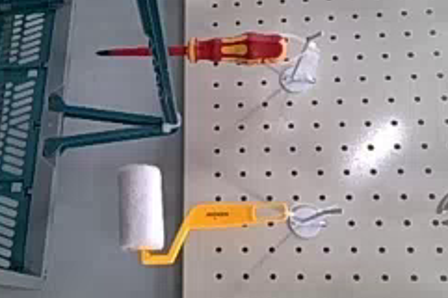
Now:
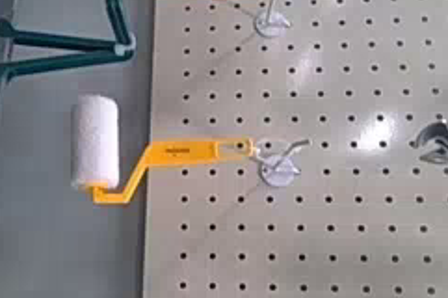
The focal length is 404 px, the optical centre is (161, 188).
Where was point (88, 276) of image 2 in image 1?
out of view
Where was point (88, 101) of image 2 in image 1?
[135, 170]
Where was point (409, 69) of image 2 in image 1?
[427, 124]
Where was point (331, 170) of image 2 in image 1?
[356, 222]
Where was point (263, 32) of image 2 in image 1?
[288, 88]
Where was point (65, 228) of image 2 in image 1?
[105, 273]
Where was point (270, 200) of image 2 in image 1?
[299, 250]
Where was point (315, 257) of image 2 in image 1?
out of view
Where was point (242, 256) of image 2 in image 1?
out of view
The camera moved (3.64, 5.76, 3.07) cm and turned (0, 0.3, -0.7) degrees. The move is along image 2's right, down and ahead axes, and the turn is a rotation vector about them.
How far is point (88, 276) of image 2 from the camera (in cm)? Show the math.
Match in image 1: out of view, so can't triangulate
Estimated depth ≈ 44.1 cm
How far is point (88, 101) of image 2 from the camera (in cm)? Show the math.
Match in image 1: (135, 170)
Lens distortion: small
Without the rotation = (135, 170) rotated by (0, -0.3, 0.7) degrees = (133, 170)
Shift in y = 170 − 101 = 69 px
Pixels from centre = 170 − 188 = -18 px
Depth = (focal length × move down − pixels from centre × move ahead) / shift = (404 × 5.76 − (-18) × 3.07) / 69 = (2327.04 − (-55.26)) / 69 = 2382.3 / 69 = 34.5 cm
